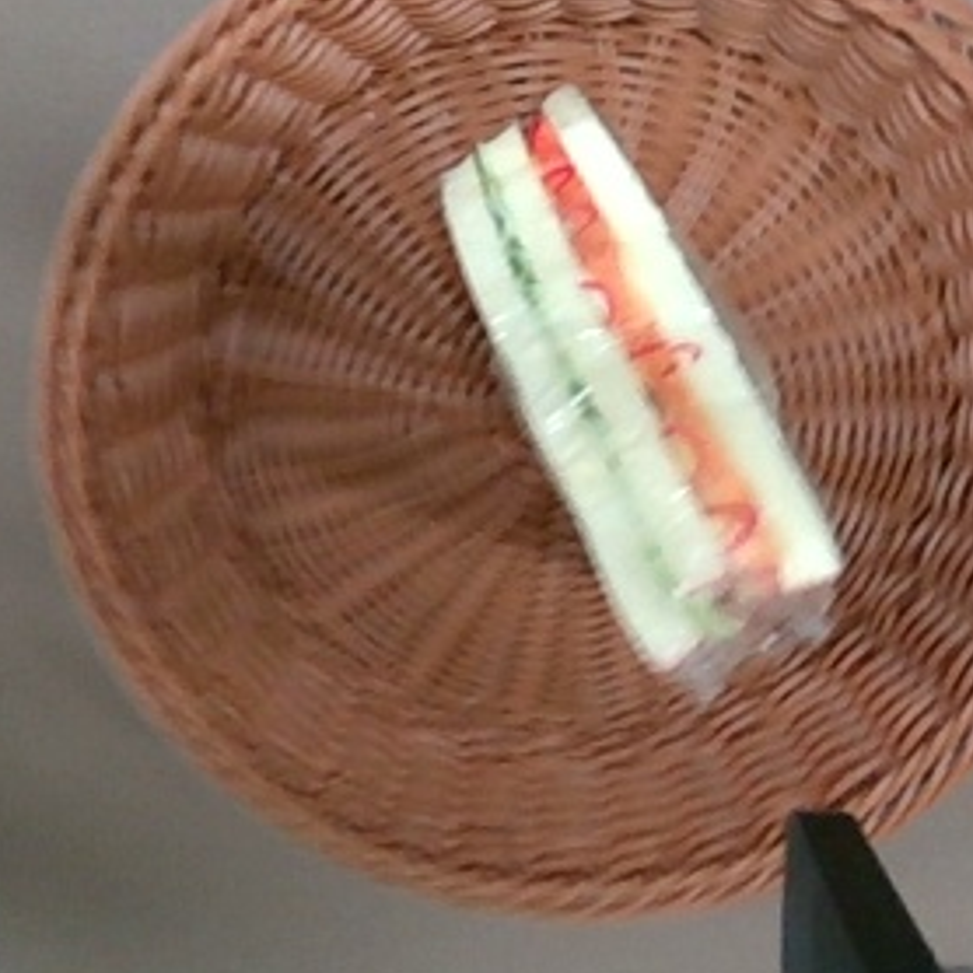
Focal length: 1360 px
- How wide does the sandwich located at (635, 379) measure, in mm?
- about 52 millimeters
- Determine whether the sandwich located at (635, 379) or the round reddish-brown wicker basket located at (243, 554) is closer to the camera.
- the sandwich
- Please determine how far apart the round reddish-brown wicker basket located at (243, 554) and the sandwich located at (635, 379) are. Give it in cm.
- about 15.7 centimeters
